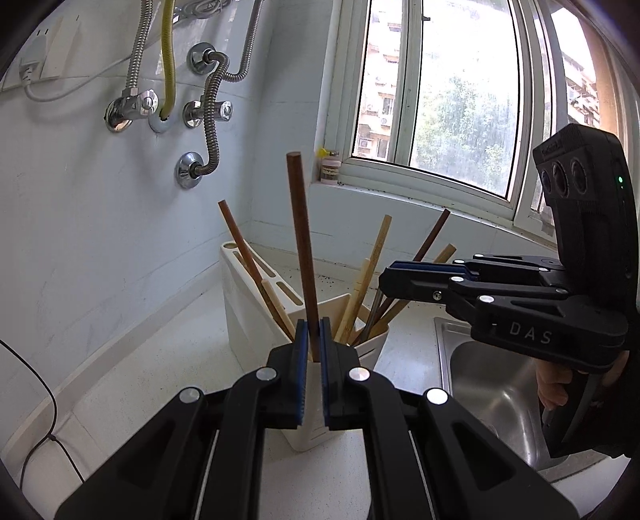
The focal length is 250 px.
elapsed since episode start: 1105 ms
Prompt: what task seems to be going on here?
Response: A gripper seems to be picking up or placing a chopstick at the white holder.

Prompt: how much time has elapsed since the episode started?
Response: 1105 ms have elapsed since the episode started.

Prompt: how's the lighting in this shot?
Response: bright daylight, window overexposed

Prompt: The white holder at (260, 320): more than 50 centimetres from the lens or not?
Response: No

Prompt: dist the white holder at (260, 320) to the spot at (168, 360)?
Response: 22.6 centimetres

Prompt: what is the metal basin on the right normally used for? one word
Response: washing

